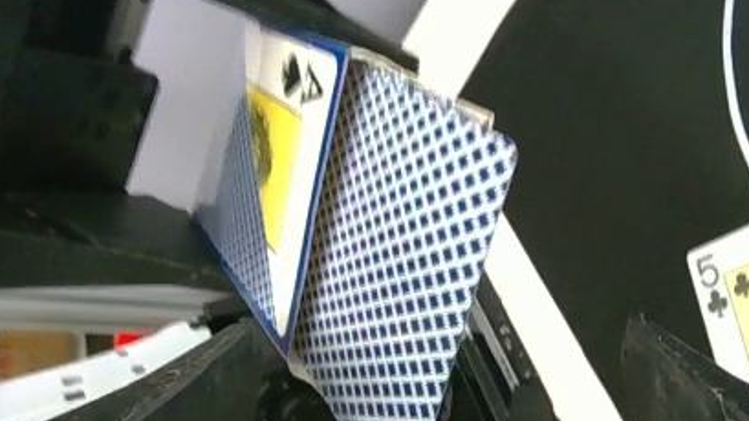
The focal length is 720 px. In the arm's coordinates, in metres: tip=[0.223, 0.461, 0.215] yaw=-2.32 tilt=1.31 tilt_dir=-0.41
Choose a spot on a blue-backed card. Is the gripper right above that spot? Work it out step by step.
Blue-backed card: pixel (401, 260)
Spot straight below the gripper: (440, 338)
Gap right in the image ≈ 0.020 m (measured parallel to the ground, though from here the point appears left of the landing spot)
Gap up in the image ≈ 0.009 m
Image right, in the arm's axes = (cos(yaw), sin(yaw)) = (cos(-2.32), sin(-2.32)) = (-0.681, -0.732)
Image up, in the arm's axes = (-sin(yaw), cos(yaw)) = (0.732, -0.681)
Move = gap right * image right + gap up * image up = 0.020 * (-0.681, -0.732) + 0.009 * (0.732, -0.681) = (-0.007, -0.021) m
New position = tip + move = (0.223, 0.461) + (-0.007, -0.021) = (0.216, 0.440) m
Distance to move = sqrt((-0.007)^2 + (-0.021)^2) = 0.022 m
Lined up (within 0.02 m)? 0.022 >= 0.02, so no
